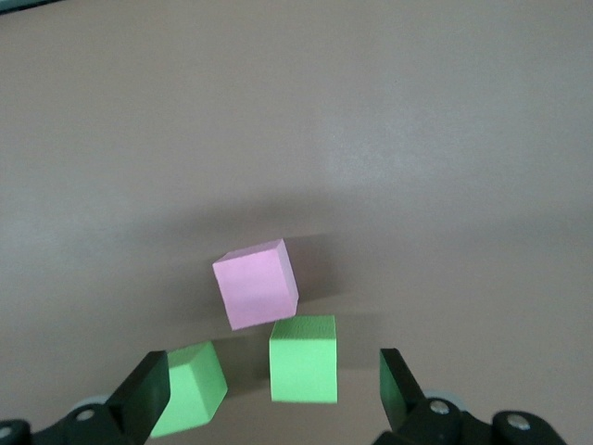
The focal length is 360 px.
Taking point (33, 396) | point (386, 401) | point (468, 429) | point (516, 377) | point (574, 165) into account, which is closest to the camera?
point (468, 429)

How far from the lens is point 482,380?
14.51 inches

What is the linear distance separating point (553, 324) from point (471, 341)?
0.082 meters

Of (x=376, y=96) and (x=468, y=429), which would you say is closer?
(x=468, y=429)

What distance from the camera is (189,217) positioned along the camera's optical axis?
0.377 meters

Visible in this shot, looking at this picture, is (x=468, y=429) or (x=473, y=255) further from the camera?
(x=473, y=255)

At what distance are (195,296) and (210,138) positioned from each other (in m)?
0.168

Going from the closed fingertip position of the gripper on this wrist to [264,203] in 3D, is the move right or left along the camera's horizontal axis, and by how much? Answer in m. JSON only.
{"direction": "left", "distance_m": 0.024}

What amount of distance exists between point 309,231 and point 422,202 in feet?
0.381

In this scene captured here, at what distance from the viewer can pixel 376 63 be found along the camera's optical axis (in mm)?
345

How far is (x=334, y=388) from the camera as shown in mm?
321

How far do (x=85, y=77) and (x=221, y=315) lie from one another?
0.287 metres

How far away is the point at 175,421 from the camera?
33.3 centimetres

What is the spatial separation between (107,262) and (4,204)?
0.436 feet

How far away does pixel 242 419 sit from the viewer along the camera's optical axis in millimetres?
396

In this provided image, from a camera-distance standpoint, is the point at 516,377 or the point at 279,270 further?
the point at 516,377

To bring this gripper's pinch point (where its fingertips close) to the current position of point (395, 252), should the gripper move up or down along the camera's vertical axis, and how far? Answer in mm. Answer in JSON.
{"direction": "up", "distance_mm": 31}

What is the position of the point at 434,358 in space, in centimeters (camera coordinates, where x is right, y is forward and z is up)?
(14.1, 37.1, -14.0)

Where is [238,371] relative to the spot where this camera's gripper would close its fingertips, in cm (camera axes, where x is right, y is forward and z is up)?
(-5.5, 22.7, -10.2)

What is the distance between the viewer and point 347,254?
14.46 inches

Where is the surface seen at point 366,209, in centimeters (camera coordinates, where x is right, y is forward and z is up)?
(6.8, 36.1, 1.4)

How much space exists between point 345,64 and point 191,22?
0.522ft

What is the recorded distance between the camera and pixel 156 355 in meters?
0.142

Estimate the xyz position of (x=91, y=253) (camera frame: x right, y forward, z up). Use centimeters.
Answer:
(-22.7, 39.0, -3.2)

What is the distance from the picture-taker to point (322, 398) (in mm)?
324

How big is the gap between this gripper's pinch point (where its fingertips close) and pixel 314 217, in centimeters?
21.4

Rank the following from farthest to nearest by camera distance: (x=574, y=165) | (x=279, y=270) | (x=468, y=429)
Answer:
1. (x=574, y=165)
2. (x=279, y=270)
3. (x=468, y=429)
